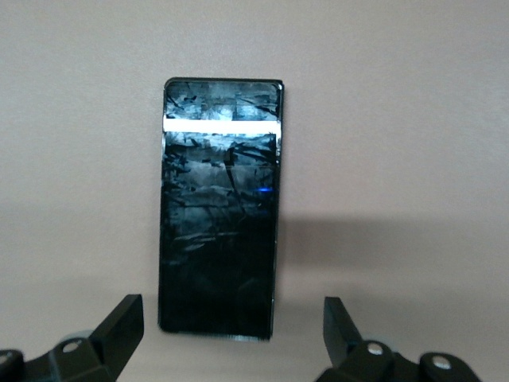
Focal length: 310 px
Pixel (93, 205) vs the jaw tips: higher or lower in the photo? higher
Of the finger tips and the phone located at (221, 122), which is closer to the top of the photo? the phone located at (221, 122)
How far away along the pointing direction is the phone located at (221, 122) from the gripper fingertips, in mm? 26mm
